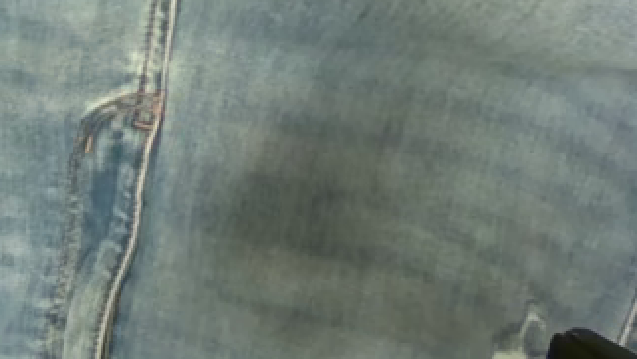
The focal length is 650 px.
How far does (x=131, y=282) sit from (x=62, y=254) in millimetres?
33

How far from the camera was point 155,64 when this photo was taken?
0.262m

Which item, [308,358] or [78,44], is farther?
[308,358]

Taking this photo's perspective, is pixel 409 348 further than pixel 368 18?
Yes

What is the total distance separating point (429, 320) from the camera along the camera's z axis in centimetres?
27.9

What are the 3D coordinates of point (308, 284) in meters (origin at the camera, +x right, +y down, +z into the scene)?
(-0.005, 0.044, 0.276)

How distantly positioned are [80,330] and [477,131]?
0.619 feet

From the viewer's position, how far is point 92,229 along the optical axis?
272 mm

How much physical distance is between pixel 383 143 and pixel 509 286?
3.04 inches

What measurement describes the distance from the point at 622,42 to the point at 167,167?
0.606 ft

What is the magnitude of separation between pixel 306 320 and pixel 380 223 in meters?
0.052

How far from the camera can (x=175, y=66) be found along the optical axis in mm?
263

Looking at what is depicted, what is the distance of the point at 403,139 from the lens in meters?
0.268

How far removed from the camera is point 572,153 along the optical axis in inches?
10.58

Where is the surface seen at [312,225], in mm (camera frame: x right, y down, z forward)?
(-3, 19, 273)

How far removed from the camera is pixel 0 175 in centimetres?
26.8

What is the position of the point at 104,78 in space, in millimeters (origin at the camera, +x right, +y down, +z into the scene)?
(-91, -43, 263)

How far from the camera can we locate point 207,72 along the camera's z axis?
0.863 ft

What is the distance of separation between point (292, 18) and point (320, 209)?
0.079 meters

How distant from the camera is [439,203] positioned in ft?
0.893
